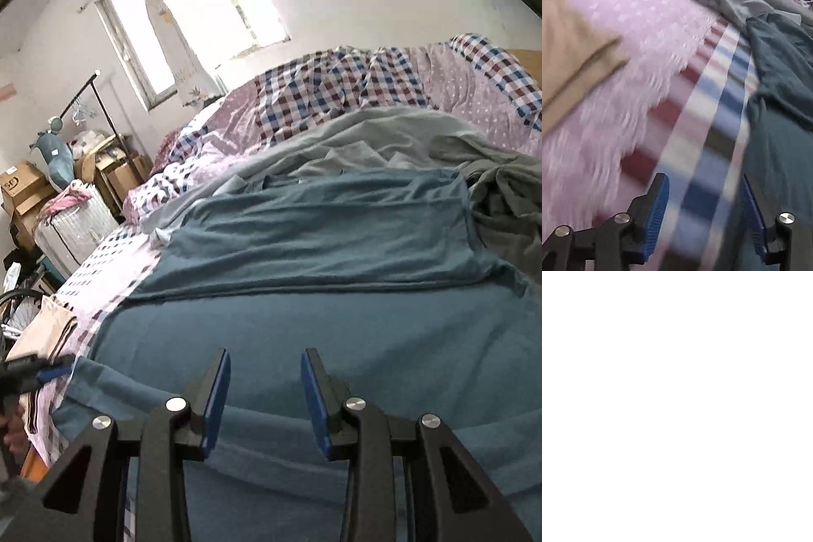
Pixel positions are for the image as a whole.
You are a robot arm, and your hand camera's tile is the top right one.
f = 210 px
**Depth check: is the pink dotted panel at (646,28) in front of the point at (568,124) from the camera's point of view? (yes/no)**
no

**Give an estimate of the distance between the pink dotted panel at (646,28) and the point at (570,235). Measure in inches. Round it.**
8

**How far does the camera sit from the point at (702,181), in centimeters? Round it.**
14

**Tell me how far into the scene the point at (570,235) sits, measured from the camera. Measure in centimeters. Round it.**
7

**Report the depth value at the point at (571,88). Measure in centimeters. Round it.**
12

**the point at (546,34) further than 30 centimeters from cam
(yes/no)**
no

